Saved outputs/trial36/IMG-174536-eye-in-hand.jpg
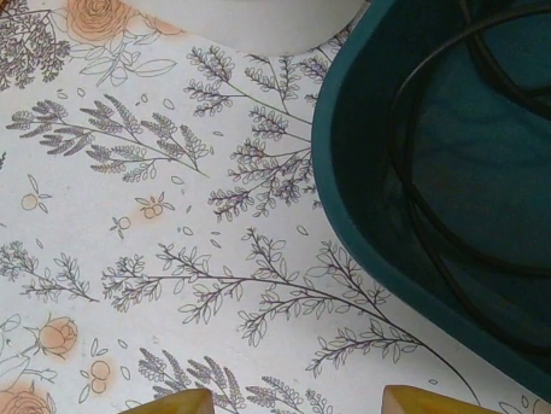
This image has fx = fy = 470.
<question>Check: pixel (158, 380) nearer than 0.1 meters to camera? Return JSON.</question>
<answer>{"value": false}</answer>
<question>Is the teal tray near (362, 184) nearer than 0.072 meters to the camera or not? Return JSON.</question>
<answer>{"value": false}</answer>
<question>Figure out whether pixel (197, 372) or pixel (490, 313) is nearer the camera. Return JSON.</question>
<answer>{"value": "pixel (490, 313)"}</answer>
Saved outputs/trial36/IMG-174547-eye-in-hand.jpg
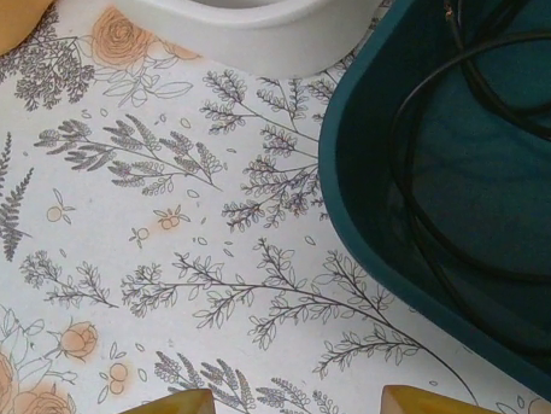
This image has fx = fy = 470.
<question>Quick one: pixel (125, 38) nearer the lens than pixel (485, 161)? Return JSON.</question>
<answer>{"value": false}</answer>
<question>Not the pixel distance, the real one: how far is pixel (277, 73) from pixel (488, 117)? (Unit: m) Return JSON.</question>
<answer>{"value_m": 0.094}</answer>
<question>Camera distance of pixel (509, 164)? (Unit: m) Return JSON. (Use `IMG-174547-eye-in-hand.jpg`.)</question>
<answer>{"value_m": 0.189}</answer>
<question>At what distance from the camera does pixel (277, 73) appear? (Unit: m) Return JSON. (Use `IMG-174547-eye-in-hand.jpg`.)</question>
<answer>{"value_m": 0.218}</answer>
